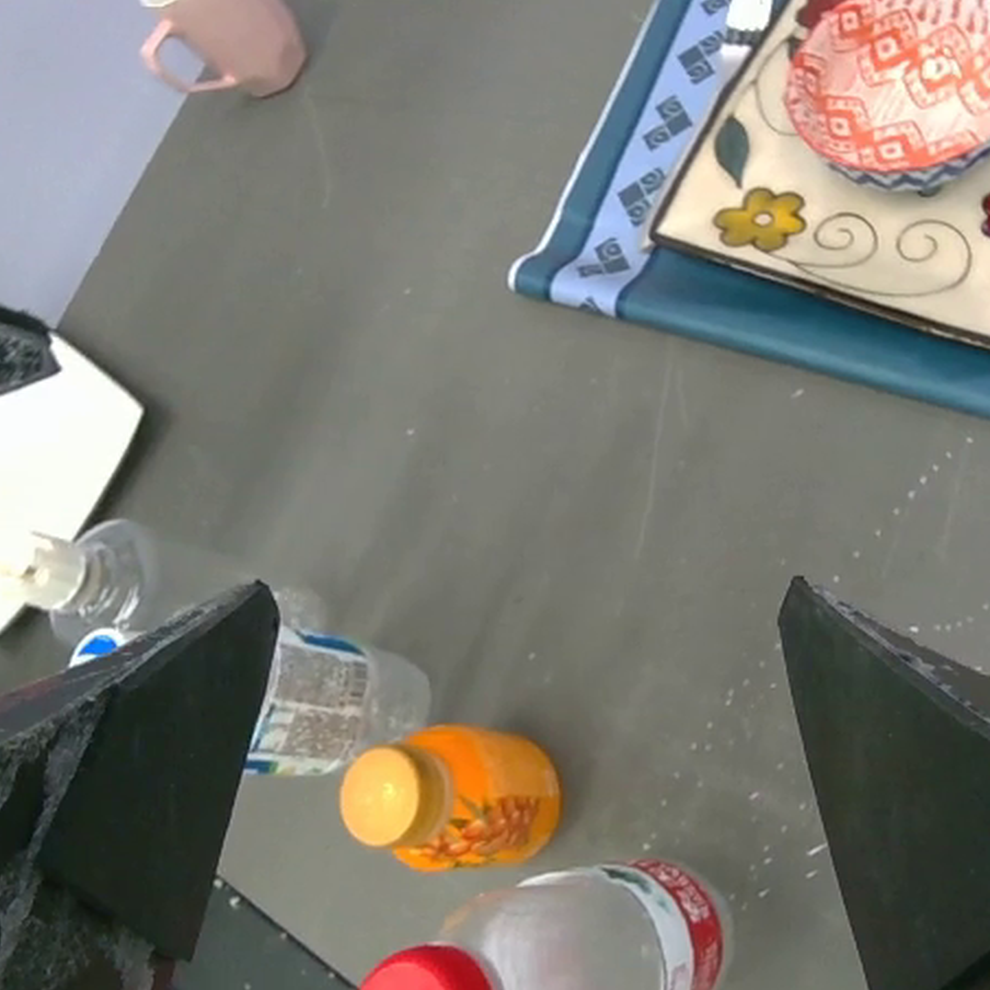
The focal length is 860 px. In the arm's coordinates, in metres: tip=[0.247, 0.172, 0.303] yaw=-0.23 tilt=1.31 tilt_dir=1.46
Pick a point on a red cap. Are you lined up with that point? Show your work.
Red cap: pixel (430, 971)
Where the gripper would land if it went straight down: (781, 762)
Offset right in the image ≈ -0.054 m
Offset up in the image ≈ -0.066 m
Image right, in the arm's axes = (cos(yaw), sin(yaw)) = (cos(-0.23), sin(-0.23)) = (0.974, -0.228)
Image up, in the arm's axes = (-sin(yaw), cos(yaw)) = (0.228, 0.974)
Move = offset right × image right + offset up × image up = -0.054 × (0.974, -0.228) + (-0.066) × (0.228, 0.974) = (-0.068, -0.052) m
New position = tip + move = (0.247, 0.172) + (-0.068, -0.052) = (0.179, 0.120) m
Length of the move = √((-0.068)² + (-0.052)²) = 0.086 m
Lined up (within 0.02 m)? 0.086 ≥ 0.02, so no
